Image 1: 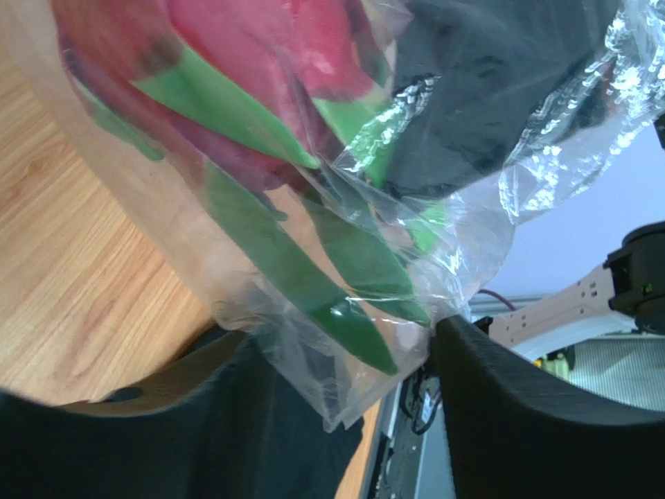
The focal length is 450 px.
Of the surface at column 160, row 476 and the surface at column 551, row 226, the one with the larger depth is the surface at column 551, row 226.
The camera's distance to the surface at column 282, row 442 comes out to 36 cm.
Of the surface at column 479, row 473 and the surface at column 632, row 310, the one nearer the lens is the surface at column 479, row 473.
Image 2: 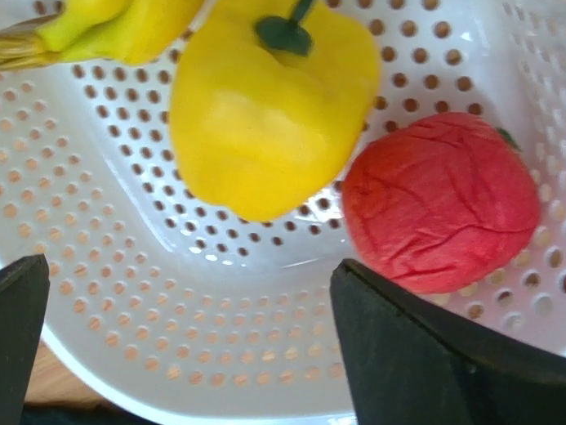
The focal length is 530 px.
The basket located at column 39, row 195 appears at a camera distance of 24 cm.
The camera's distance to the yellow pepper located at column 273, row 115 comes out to 17 cm.
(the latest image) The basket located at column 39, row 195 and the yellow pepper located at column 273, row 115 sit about 14 cm from each other.
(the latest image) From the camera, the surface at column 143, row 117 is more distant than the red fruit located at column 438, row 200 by 8 cm.
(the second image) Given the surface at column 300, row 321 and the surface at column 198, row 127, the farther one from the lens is the surface at column 300, row 321.
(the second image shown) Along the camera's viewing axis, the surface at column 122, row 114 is 27 cm out.
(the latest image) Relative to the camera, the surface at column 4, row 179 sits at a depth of 23 cm.
